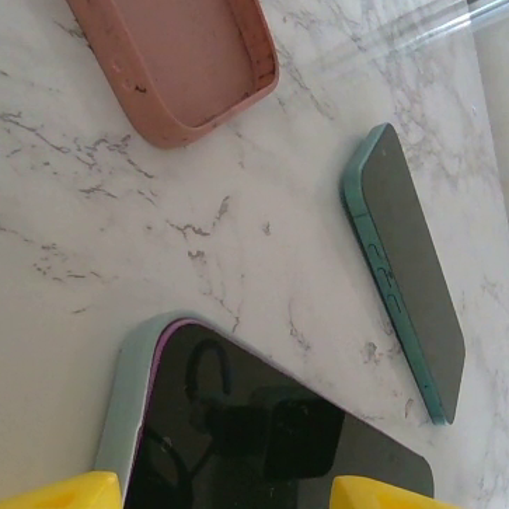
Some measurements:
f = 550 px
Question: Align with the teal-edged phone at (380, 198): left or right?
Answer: right

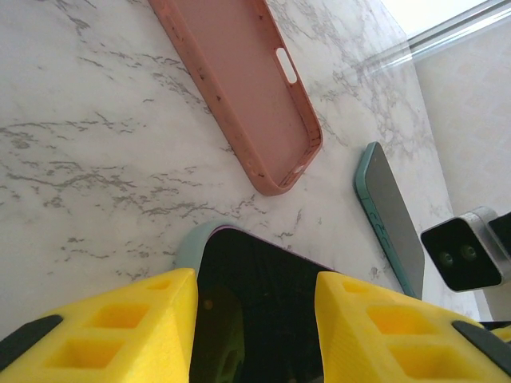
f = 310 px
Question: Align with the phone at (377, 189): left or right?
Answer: right

